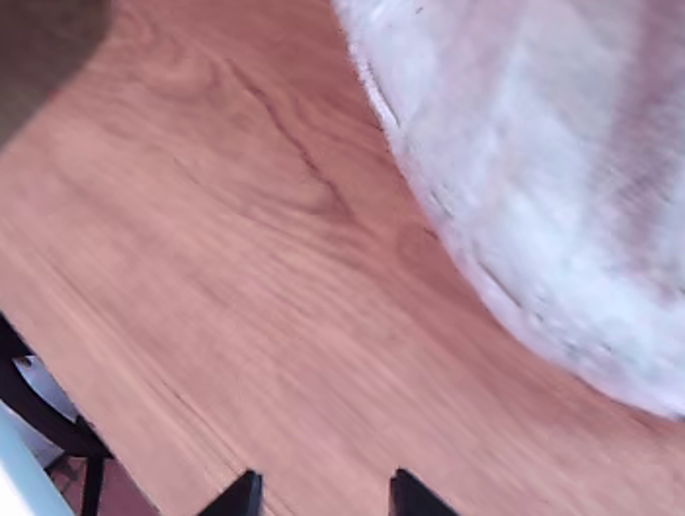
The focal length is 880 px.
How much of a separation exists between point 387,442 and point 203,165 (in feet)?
0.401

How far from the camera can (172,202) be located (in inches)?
11.22

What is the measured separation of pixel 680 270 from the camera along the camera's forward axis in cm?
17.7

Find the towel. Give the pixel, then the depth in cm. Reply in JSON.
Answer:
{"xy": [650, 94], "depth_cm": 19.7}

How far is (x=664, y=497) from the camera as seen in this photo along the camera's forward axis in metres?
0.161

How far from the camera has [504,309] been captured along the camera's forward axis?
195mm

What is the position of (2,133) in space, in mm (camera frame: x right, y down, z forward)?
(-143, -52, 372)

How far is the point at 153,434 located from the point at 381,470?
0.260ft

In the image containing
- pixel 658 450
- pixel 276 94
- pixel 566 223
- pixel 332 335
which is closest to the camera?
pixel 658 450

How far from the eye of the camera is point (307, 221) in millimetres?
244

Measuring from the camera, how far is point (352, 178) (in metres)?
0.241

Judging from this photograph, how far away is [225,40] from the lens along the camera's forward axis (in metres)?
0.303

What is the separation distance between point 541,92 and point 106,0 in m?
0.221

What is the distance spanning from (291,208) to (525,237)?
7.8cm

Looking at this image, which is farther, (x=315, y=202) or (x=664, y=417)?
(x=315, y=202)

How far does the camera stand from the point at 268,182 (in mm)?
261

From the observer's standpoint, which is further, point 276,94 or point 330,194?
point 276,94

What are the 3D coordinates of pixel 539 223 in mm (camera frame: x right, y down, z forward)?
(43, -7, 196)
